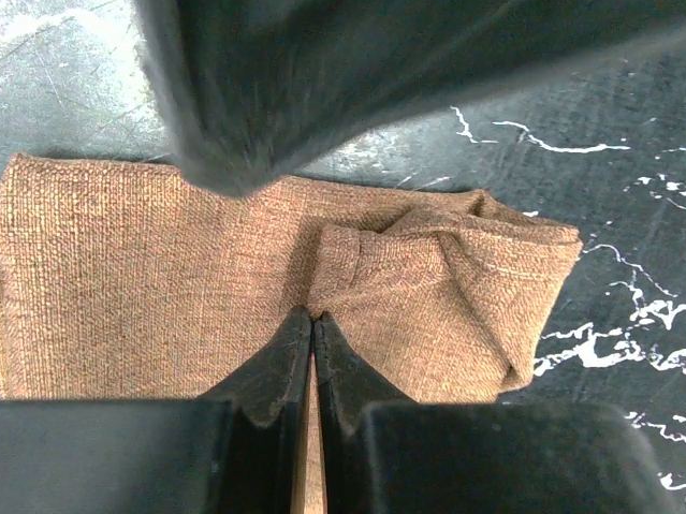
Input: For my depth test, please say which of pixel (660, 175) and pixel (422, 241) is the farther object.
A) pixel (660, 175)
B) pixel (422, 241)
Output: A
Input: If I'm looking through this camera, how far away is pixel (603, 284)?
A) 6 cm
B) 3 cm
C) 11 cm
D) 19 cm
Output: D
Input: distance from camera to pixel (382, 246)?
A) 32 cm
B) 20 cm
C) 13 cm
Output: C
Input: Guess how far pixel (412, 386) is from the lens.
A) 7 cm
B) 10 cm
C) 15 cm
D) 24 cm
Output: C
